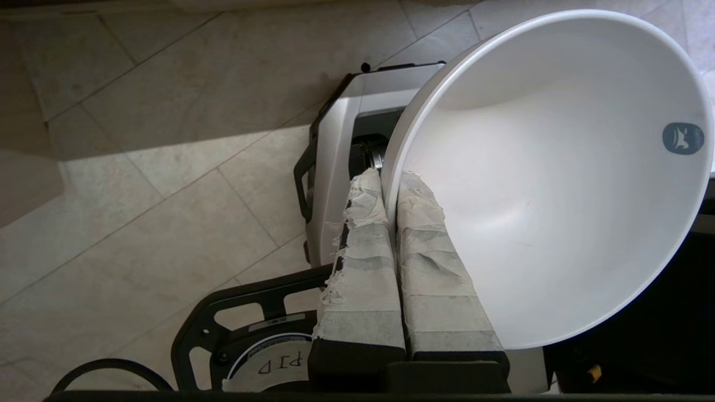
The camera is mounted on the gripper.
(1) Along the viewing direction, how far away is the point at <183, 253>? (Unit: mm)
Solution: It's 1132 mm away.
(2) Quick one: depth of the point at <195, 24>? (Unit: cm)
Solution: Close to 94.0 cm.
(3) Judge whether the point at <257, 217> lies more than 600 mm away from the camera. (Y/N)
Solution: Y
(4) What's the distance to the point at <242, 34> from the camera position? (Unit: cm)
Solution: Somewhere near 97.0 cm.
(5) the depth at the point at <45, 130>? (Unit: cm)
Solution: I'd estimate 90.2 cm.
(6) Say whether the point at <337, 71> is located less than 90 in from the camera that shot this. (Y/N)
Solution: Y
